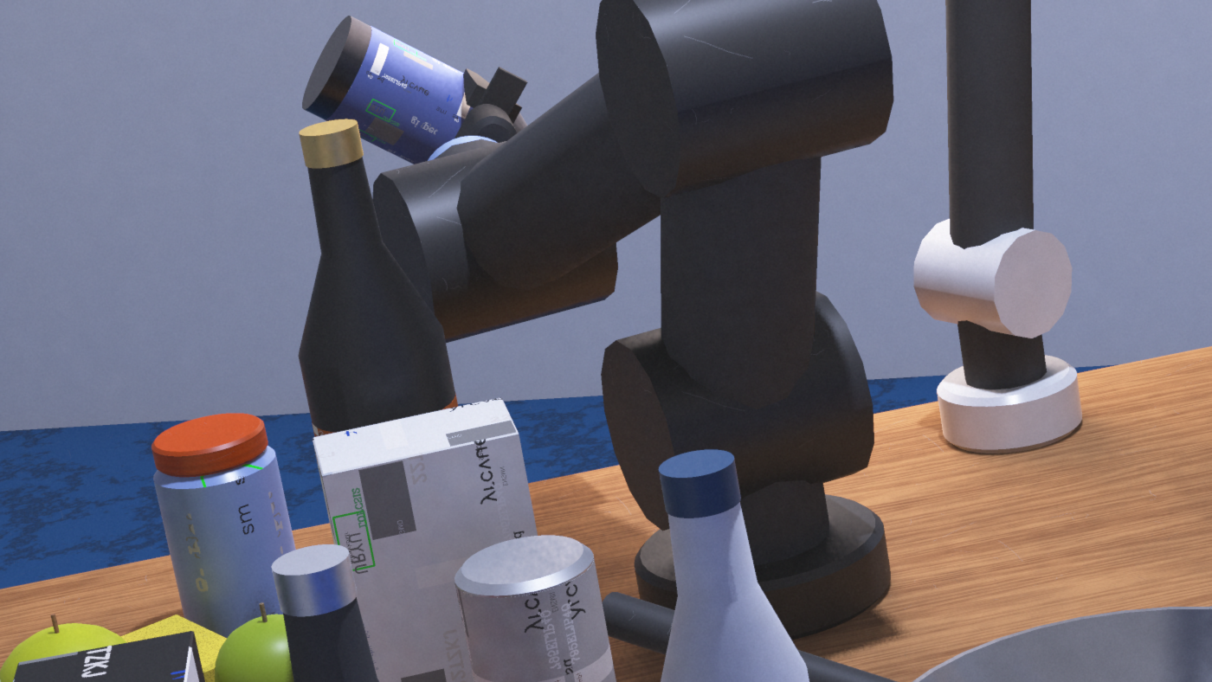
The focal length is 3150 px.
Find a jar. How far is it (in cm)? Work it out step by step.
Pixel: (222, 517)
Endpoints: (166, 538), (287, 511)
Size in pixels = √((287 − 166)² + (538 − 511)²) = 124 px
Physical size ≈ 6.8 cm
Depth = focal length × physical size ÷ size in pixels = 3150 × 6.8 ÷ 124 = 172.7 cm
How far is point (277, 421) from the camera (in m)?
4.728
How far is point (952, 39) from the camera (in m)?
1.819
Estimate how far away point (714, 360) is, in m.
1.601
